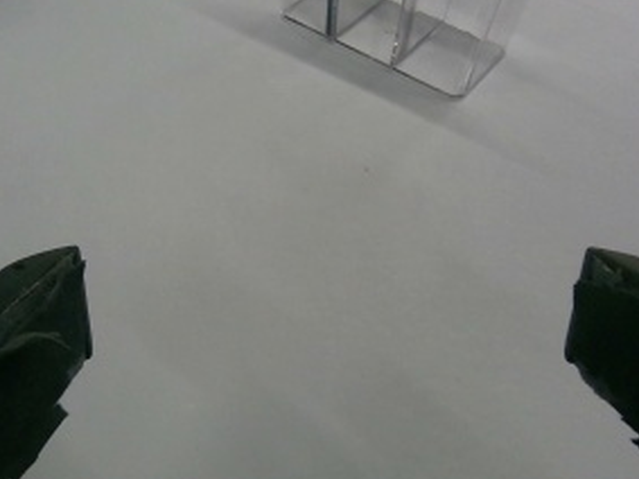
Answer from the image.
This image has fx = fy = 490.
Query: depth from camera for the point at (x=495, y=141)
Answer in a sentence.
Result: The depth is 26 centimeters.
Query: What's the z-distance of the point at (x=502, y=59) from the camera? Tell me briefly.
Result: Depth: 29 centimeters.
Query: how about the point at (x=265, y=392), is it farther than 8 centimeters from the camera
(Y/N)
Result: Y
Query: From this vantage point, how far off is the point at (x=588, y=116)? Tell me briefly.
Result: 27 centimeters.
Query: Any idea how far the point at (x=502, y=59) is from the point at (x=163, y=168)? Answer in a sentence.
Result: I'd say 20 centimeters.
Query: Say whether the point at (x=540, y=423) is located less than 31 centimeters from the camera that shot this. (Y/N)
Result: Y
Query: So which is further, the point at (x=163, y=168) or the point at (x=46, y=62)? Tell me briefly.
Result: The point at (x=46, y=62), I'd say.
